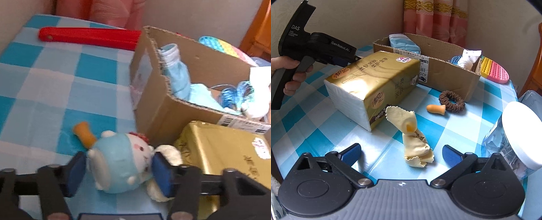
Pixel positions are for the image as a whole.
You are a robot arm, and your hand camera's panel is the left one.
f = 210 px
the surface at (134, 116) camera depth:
237 millimetres
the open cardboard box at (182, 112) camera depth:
167 millimetres
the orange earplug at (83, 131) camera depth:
186 millimetres
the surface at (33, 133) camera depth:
178 millimetres
